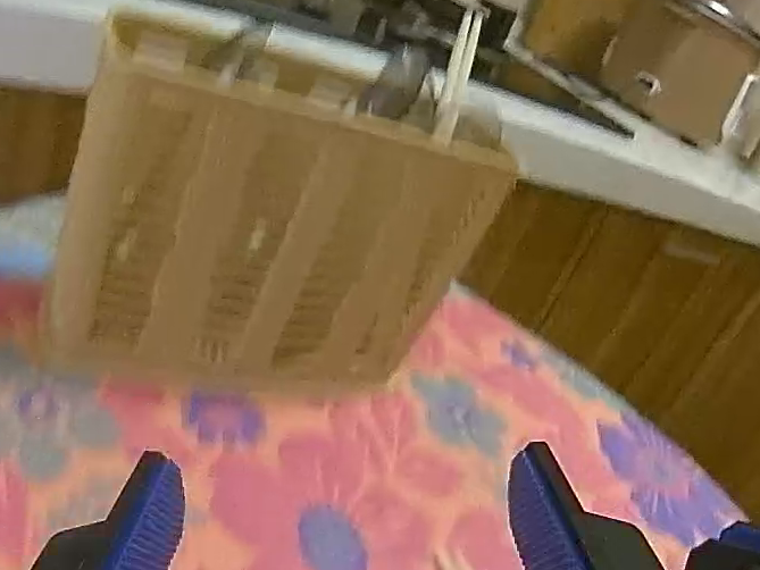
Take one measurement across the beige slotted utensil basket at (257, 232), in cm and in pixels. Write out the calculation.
Real size ≈ 15.6 cm
Edges: (249, 386), (317, 66)
Size in the image = √((317 − 249)² + (386 − 66)²) = 327 px
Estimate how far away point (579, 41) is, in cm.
126.4
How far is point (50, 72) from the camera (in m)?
0.386
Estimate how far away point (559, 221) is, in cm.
69.9
